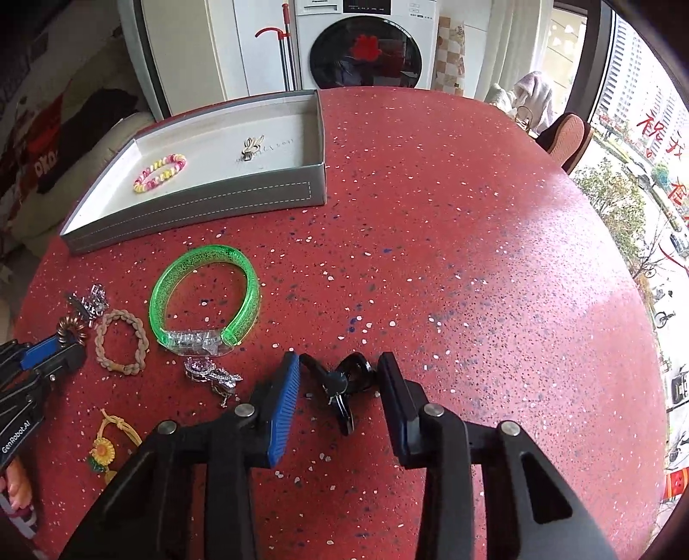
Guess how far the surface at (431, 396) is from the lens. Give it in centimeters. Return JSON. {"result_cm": 12.1}
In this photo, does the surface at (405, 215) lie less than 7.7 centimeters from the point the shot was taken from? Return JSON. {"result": false}
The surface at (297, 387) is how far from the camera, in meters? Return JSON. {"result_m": 0.111}
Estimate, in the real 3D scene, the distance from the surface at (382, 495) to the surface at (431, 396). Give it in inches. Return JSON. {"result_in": 2.2}
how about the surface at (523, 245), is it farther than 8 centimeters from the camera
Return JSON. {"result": true}
